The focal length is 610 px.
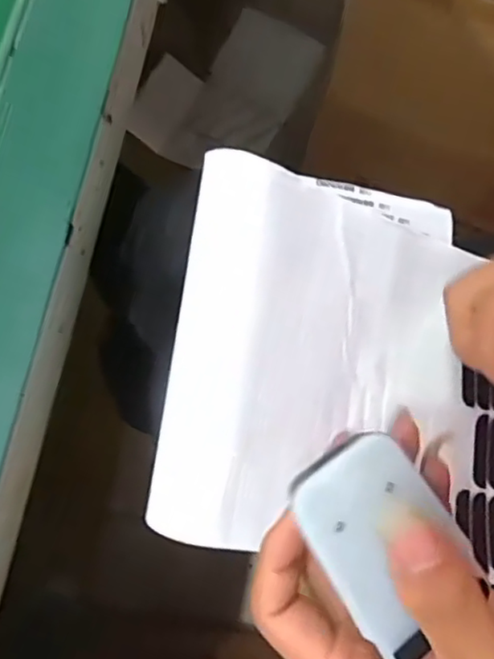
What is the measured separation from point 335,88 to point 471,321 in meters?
0.465

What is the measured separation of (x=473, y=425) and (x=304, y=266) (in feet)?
0.407

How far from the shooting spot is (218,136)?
1.069 metres

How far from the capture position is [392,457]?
8.12 inches

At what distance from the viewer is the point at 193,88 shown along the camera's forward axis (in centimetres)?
107.7

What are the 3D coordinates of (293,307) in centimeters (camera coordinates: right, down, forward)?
(2.2, -1.2, 28.8)

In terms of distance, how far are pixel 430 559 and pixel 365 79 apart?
21.55 inches

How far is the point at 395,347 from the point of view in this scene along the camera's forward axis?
0.312m

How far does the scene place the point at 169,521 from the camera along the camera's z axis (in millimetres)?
259

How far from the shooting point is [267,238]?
0.924ft

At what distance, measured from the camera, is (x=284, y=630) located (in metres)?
0.221

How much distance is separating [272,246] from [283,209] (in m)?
0.018

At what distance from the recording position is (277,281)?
0.285 metres

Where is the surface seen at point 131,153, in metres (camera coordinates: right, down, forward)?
(-0.199, -0.306, 1.024)

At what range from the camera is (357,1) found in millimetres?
543

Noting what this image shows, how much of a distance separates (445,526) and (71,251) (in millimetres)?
208

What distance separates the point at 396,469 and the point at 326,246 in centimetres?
12.2

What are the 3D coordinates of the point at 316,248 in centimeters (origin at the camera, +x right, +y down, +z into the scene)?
(3.3, -4.0, 29.1)
